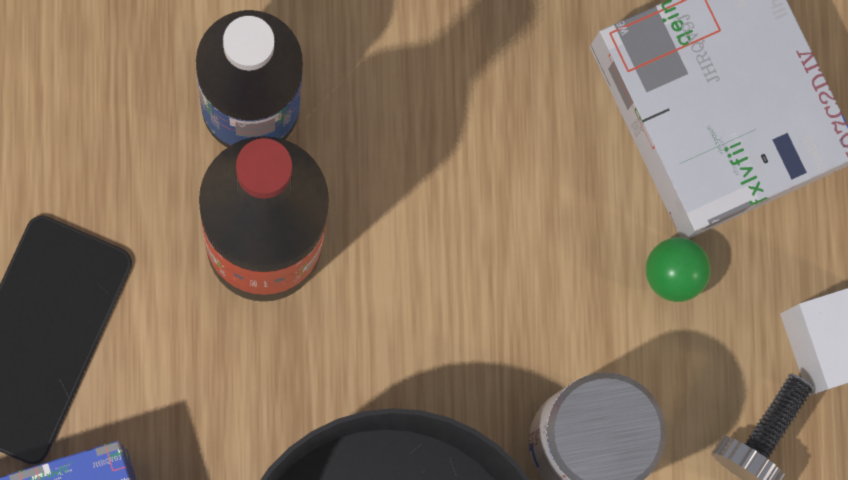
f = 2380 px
- camera to the bottle at (x=249, y=77) distance pls
Answer in metres. Leave out the unit.
= 1.4
- What is the distance between the camera and the phone at (x=51, y=328), in metres? Leave out the unit.
= 1.5
- Camera distance of the can at (x=598, y=431), in metres? Leave out the unit.
= 1.5
- Estimate depth: the bolt at (x=764, y=435). Answer in metres. Leave out the unit.
= 1.5
- Distance of the spot at (x=361, y=364) from the lens, in metres? Leave out the unit.
= 1.6
- Distance of the spot at (x=342, y=436) from the lens, in metres? Leave out the unit.
= 1.6
